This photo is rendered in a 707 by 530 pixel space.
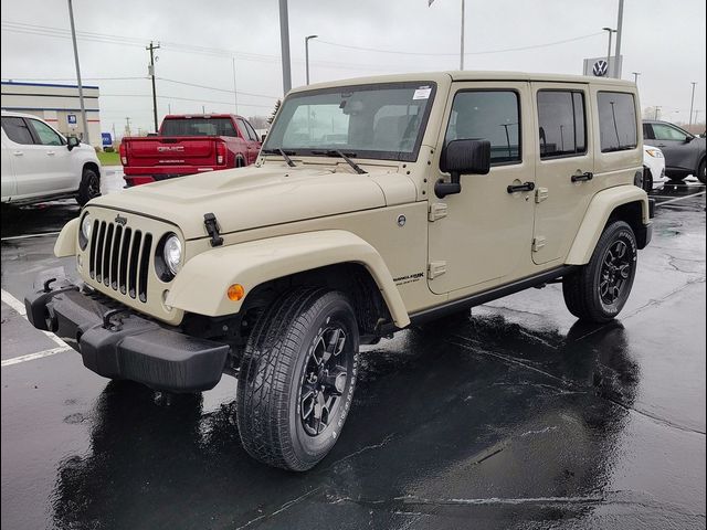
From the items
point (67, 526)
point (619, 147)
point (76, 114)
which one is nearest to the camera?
point (67, 526)

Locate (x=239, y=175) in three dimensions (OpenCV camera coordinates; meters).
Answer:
(-0.69, -0.54, 3.69)

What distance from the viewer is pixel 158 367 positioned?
2639 millimetres

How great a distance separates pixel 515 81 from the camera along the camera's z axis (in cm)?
426

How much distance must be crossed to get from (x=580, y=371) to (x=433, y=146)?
6.86ft

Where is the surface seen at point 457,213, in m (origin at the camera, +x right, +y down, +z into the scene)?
(0.65, -0.32, 3.82)

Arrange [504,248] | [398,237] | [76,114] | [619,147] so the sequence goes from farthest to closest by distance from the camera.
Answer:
[76,114]
[619,147]
[504,248]
[398,237]

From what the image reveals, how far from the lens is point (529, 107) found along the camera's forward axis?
4.36 meters

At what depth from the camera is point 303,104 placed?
4512 millimetres

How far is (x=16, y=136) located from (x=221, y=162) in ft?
12.1

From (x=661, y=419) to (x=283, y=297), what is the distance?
2.49m

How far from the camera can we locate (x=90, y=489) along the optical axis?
3.05 m

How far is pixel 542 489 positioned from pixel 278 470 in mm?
1340

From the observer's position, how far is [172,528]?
2.74 metres

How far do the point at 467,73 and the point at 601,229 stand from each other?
1.87 meters

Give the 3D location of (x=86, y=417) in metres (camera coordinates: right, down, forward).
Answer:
(-1.65, 0.95, 3.79)

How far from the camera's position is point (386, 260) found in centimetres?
343

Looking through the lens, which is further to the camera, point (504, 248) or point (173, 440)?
point (504, 248)

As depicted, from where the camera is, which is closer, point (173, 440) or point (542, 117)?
point (173, 440)

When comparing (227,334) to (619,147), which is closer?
(227,334)

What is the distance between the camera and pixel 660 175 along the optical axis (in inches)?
557

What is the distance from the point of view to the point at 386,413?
384 cm

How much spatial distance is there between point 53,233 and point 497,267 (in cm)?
876
